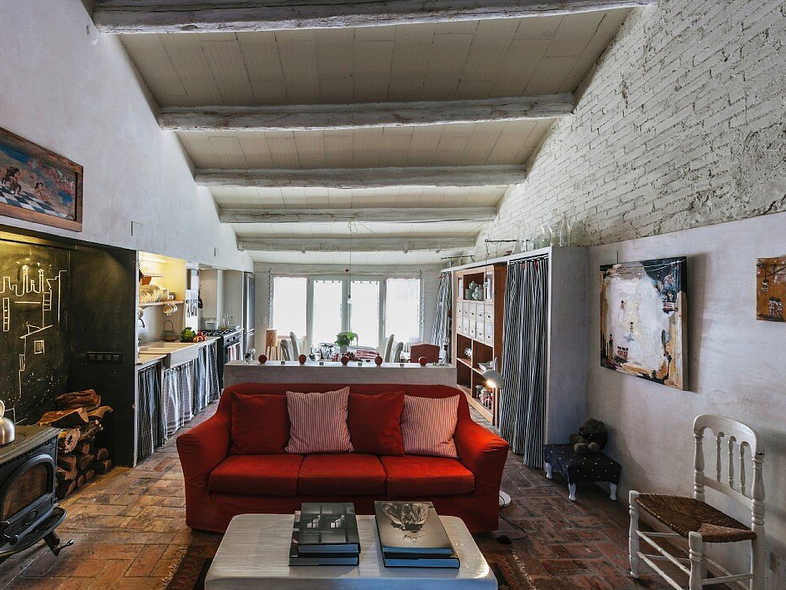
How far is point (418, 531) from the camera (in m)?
2.150
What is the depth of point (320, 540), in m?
2.018
